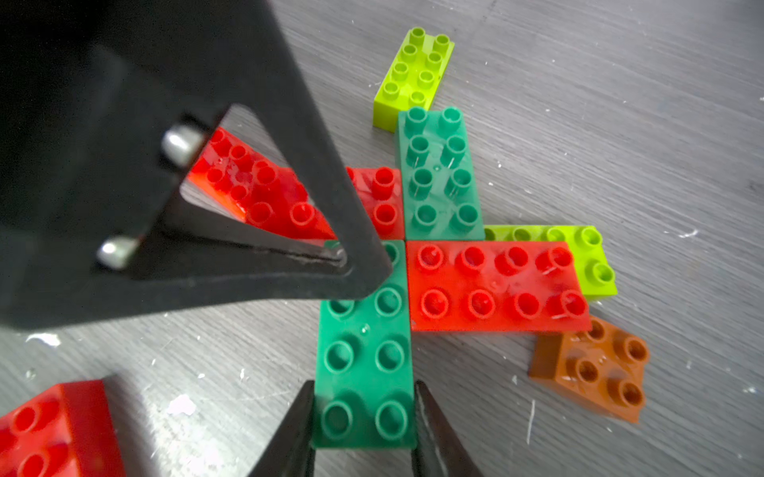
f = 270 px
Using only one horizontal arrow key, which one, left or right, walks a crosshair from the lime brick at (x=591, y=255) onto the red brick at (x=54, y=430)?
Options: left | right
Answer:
left
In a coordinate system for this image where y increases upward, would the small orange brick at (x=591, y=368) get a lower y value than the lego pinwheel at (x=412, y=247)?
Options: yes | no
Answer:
yes
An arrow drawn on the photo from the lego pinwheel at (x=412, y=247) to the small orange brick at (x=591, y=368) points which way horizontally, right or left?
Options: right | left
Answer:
right
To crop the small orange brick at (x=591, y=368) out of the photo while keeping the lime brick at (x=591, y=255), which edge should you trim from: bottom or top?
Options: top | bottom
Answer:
bottom
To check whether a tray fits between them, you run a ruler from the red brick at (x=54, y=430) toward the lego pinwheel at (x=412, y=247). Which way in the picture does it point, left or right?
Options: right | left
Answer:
right
